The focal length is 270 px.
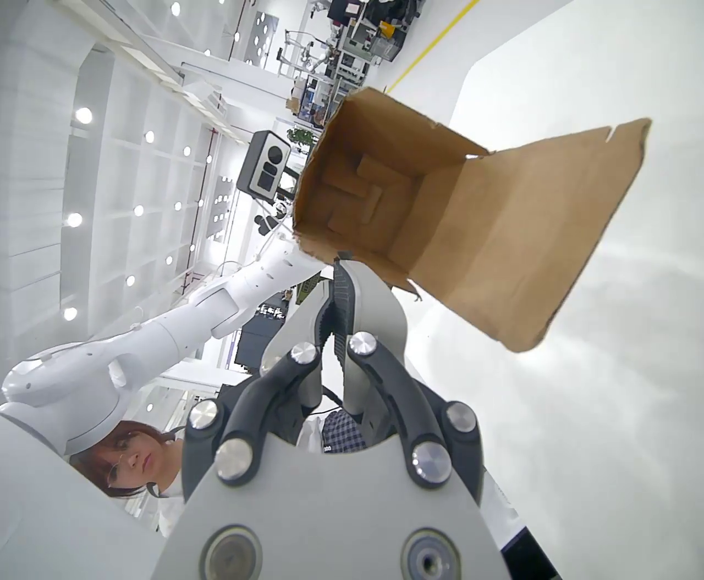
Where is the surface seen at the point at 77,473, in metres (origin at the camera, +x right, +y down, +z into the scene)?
(-0.255, 0.187, 0.224)

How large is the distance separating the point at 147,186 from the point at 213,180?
170.1 centimetres

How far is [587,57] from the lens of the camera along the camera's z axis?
0.877ft

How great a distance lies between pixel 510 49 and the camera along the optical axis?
1.306 feet

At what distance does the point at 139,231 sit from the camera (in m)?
4.529

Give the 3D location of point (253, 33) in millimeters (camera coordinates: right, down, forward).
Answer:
(-1761, -4821, 4876)

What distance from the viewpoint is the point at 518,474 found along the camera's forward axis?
26.0cm

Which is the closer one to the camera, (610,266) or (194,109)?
(610,266)

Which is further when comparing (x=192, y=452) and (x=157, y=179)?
(x=157, y=179)

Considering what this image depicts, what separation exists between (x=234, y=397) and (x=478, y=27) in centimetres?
238.5

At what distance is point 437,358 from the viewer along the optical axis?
0.433 metres

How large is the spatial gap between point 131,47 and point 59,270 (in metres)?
3.087

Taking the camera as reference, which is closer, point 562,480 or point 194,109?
point 562,480

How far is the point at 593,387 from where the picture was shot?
0.215 m

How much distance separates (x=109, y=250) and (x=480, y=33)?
5.289 m

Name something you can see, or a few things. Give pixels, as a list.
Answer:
- carton (385, 208)

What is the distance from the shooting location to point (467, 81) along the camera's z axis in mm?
507

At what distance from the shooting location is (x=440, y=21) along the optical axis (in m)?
2.091
